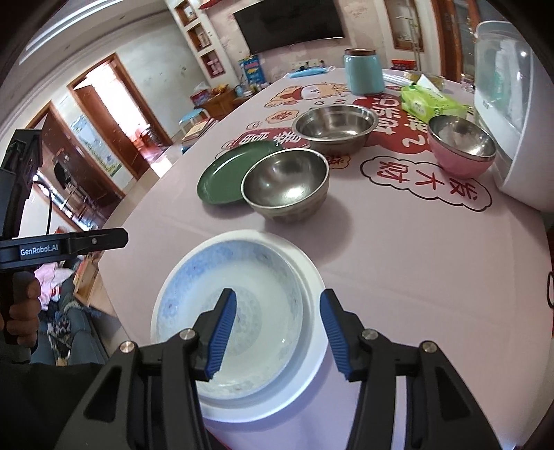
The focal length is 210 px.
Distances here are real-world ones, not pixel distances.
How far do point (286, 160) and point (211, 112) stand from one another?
246.7 cm

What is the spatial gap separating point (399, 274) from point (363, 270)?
4.0 cm

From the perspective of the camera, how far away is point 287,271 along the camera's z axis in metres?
0.203

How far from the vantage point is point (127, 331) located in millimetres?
256

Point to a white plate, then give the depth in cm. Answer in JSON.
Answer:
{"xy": [312, 332], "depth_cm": 16.7}

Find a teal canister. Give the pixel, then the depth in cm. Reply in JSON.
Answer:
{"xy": [364, 71], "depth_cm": 38.9}

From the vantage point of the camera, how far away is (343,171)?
0.973ft

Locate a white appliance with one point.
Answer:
(519, 104)

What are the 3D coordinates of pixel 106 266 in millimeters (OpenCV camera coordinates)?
(-413, 68, 378)

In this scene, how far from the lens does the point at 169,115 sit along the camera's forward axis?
2.736m

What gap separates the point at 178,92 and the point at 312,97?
3.442m

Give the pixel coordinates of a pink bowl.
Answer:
[462,145]

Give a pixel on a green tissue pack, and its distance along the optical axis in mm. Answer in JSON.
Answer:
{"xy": [433, 102], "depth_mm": 265}

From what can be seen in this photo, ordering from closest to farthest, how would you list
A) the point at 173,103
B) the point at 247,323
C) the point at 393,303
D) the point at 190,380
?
the point at 190,380, the point at 393,303, the point at 247,323, the point at 173,103

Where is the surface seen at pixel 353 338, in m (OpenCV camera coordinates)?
(0.029, 0.040, 0.073)

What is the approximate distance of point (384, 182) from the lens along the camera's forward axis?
0.262 meters

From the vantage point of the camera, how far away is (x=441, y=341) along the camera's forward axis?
0.457 ft

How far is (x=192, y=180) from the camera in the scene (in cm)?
42.5

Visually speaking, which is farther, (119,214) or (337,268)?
(119,214)

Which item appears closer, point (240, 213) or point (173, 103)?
point (240, 213)

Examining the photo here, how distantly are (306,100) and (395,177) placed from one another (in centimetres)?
40.5

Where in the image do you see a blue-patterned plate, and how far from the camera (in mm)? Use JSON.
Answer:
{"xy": [242, 298], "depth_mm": 224}

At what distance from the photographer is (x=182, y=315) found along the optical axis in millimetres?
229
